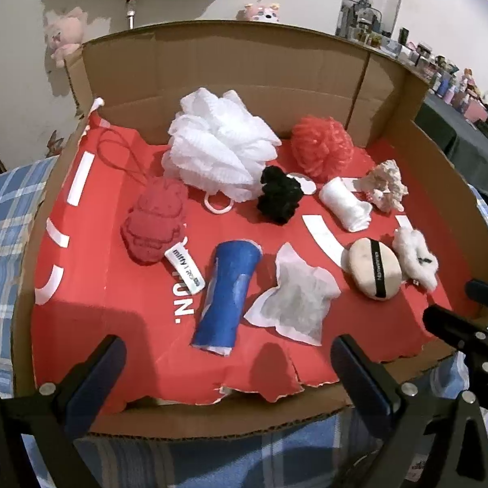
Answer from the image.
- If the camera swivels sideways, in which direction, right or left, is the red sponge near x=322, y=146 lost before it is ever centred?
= left
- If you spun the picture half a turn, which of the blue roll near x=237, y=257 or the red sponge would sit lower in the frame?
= the red sponge
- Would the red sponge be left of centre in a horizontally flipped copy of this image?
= yes
